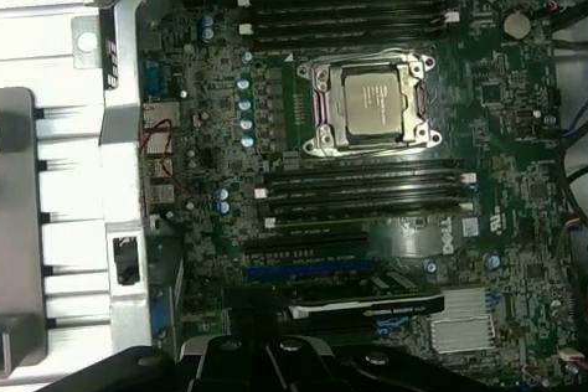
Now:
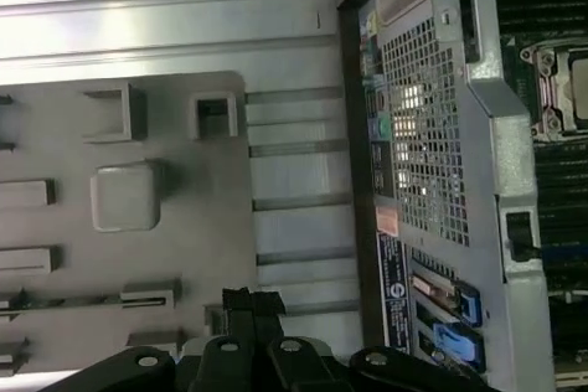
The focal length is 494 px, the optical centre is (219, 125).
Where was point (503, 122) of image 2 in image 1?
[109, 149]
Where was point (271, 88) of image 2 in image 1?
[59, 104]
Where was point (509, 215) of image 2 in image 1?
[116, 239]
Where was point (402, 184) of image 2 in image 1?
hidden
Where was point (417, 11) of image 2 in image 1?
hidden
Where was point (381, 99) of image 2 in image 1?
hidden
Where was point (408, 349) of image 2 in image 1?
hidden
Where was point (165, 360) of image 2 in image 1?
on the gripper
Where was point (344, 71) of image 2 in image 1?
hidden
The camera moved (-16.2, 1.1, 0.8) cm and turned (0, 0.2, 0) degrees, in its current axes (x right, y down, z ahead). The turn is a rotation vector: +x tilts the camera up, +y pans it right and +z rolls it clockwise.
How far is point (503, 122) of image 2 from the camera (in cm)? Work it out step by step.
In image 1: (109, 149)
Lens distortion: small
With the camera's turn undone = (109, 149) rotated by (0, -0.2, 0) degrees = (107, 149)
Shift in x = 107 − 503 = -396 px
Pixels from centre = 107 − 219 = -112 px
Depth = (focal length × move right − pixels from centre × move ahead) / shift = (494 × (-16.2) − (-112) × 0.8) / (-396) = (-8002.8 − (-89.6)) / (-396) = -7913.2 / (-396) = 20.0 cm
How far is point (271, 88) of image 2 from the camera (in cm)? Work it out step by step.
In image 1: (59, 104)
Lens distortion: small
With the camera's turn undone = (59, 104) rotated by (0, -0.2, 0) degrees = (57, 104)
Shift in x = 57 − 271 = -214 px
Pixels from centre = 57 − 219 = -162 px
Depth = (focal length × move right − pixels from centre × move ahead) / shift = (494 × (-16.2) − (-162) × 0.8) / (-214) = (-8002.8 − (-129.6)) / (-214) = -7873.2 / (-214) = 36.8 cm
